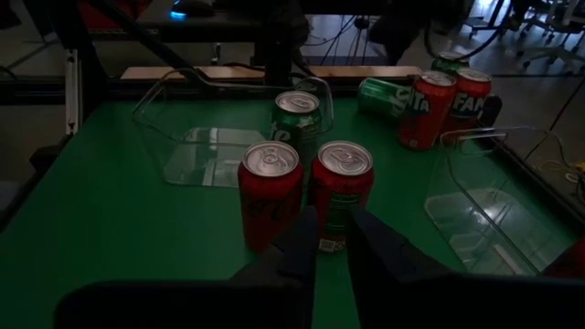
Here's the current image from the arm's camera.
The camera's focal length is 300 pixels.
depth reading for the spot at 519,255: 36 centimeters
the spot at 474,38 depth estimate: 380 centimeters
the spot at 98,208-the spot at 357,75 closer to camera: the spot at 98,208
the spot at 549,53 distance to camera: 336 centimeters
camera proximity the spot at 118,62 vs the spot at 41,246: the spot at 41,246
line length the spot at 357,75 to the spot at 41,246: 68 centimeters
